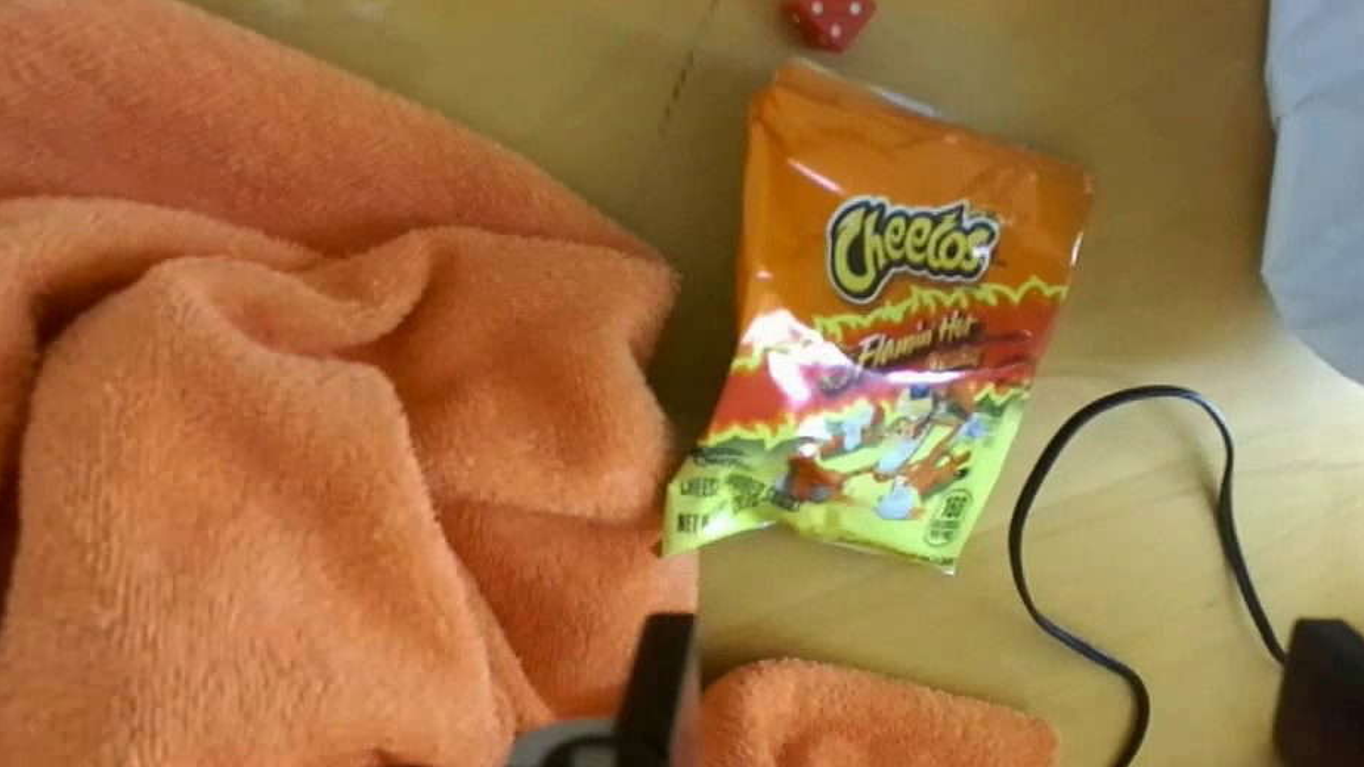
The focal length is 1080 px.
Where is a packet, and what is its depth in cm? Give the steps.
Location: (908, 337)
Opposite edges: (834, 542), (930, 114)
Span in the image = sqrt((930 - 834)^2 + (542 - 114)^2) = 439 px
True span ≈ 10.7 cm
Depth = focal length * true span / span in the image = 1080 * 10.7 / 439 = 26.3 cm
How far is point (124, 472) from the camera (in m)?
0.191
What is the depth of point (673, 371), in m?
0.300
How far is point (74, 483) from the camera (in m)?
0.188
